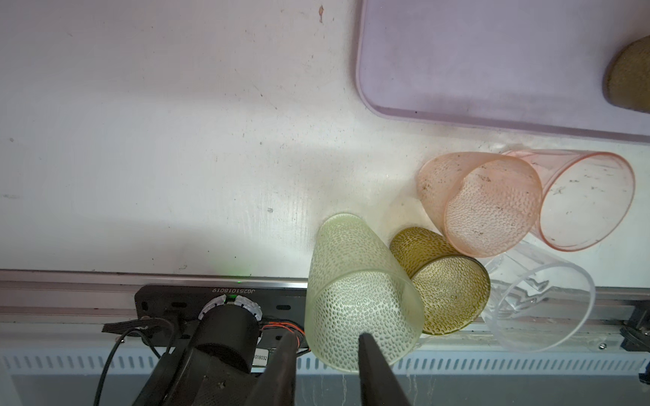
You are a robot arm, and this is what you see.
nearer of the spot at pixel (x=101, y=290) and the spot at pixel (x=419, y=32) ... spot at pixel (x=419, y=32)
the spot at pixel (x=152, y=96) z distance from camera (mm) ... 217
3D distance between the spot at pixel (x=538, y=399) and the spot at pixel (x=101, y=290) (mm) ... 585
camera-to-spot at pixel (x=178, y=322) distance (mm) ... 271
